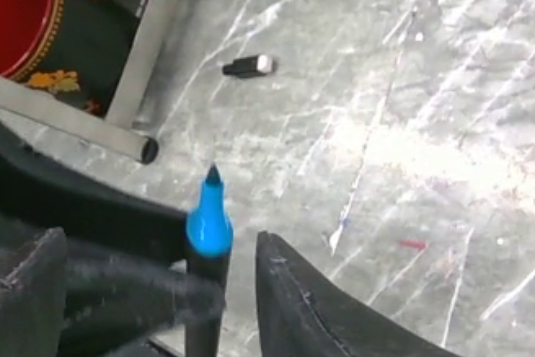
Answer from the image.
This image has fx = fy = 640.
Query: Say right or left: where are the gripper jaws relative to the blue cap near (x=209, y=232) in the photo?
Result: left
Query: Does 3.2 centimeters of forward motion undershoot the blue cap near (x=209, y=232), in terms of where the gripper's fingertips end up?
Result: yes
